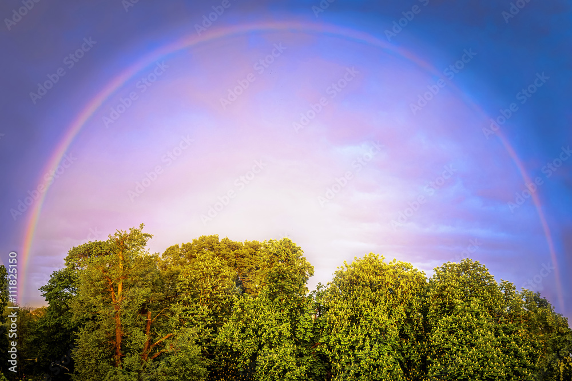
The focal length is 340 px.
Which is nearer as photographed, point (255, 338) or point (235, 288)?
point (255, 338)

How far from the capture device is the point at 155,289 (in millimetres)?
42438

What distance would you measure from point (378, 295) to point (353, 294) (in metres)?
2.83

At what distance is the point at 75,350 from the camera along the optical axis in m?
35.2

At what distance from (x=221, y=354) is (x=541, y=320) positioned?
4539 cm

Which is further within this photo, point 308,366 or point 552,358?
point 552,358

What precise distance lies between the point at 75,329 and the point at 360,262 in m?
47.2

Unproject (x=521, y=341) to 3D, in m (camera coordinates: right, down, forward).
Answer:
(25.53, 16.35, 37.19)

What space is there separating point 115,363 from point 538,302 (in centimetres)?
7065

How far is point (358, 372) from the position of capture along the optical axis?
35.7 meters

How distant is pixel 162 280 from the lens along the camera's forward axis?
44781mm

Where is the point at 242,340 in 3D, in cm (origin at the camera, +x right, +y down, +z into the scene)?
(-502, 1724, 3938)

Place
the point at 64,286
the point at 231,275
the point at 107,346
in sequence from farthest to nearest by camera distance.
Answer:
the point at 64,286, the point at 231,275, the point at 107,346

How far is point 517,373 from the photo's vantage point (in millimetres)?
36188

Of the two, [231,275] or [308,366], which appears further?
[231,275]

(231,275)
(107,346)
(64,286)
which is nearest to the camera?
(107,346)

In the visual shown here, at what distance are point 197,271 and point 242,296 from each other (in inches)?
265

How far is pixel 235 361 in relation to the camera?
4181 cm

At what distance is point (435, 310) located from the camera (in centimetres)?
3903

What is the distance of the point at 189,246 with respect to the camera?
69.6 metres

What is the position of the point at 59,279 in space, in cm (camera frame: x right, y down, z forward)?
(-3857, 1517, 5847)

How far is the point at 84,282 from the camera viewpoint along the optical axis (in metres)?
36.5

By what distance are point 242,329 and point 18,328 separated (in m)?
51.7
